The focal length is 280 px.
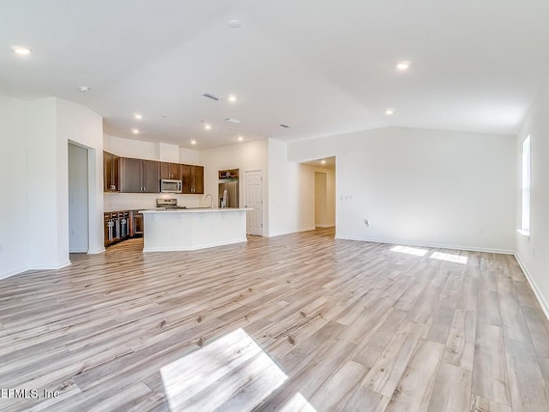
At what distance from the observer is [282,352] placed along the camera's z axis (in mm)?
2068

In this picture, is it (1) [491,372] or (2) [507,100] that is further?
(2) [507,100]

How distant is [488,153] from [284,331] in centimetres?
601

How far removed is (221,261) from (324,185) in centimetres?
745

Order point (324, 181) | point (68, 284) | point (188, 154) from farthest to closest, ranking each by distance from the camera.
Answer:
point (324, 181)
point (188, 154)
point (68, 284)

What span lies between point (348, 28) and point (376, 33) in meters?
0.28

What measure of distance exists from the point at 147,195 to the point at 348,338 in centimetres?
794

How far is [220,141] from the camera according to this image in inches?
335

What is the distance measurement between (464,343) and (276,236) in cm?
627

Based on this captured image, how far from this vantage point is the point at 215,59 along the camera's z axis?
352cm

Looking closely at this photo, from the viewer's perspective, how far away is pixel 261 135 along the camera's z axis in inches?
312

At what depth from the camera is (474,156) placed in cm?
611

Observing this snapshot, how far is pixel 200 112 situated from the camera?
220 inches

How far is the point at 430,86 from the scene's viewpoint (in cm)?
386

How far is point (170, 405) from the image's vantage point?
1502 mm

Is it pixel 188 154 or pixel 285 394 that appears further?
pixel 188 154

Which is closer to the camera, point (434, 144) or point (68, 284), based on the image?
point (68, 284)

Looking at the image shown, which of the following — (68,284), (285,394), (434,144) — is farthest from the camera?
(434,144)

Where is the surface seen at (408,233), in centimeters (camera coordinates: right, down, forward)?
(321, 65, 689)

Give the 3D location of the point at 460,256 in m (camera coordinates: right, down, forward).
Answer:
(3.61, 0.98, 5.62)

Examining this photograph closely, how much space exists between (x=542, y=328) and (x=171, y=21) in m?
4.45

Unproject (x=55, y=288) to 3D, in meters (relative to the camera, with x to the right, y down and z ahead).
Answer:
(-2.82, 1.05, 3.46)

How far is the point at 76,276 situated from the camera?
3991 mm
